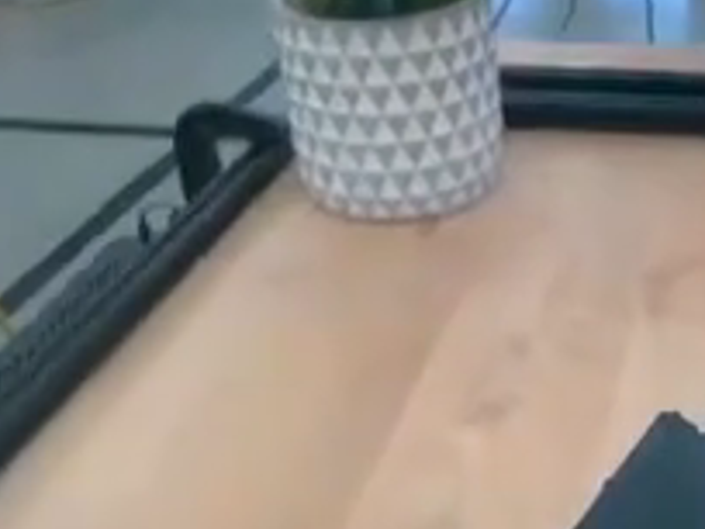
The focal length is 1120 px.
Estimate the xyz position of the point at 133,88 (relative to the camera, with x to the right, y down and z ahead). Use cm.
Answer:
(-61.4, -51.6, 346.1)

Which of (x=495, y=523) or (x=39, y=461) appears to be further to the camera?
(x=39, y=461)

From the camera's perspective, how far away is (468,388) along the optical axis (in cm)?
53.2

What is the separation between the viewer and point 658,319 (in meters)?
0.557

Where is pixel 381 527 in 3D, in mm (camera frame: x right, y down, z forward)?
(14, 106, 461)

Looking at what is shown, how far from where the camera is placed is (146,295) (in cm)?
62.9

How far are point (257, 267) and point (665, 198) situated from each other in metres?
0.245

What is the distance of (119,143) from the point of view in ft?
10.203

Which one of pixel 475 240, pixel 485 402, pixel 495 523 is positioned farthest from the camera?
pixel 475 240

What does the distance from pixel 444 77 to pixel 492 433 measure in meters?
0.235

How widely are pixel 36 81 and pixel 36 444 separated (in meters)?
3.220

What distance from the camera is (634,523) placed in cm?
7.5

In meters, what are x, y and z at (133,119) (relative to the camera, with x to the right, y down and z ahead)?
(-0.575, -0.399, 3.244)

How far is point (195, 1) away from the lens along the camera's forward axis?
4.168 m

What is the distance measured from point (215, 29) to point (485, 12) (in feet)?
10.870

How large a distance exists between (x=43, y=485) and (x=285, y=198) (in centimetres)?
27.0

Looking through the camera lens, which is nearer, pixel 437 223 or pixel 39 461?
pixel 39 461

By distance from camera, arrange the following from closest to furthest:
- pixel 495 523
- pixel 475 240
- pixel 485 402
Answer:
pixel 495 523
pixel 485 402
pixel 475 240

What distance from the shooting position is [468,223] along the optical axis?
672 millimetres

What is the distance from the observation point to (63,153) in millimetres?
3105

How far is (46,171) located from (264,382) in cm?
255.9

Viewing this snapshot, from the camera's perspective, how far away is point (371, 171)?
67.2 cm

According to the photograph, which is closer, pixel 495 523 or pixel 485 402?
pixel 495 523
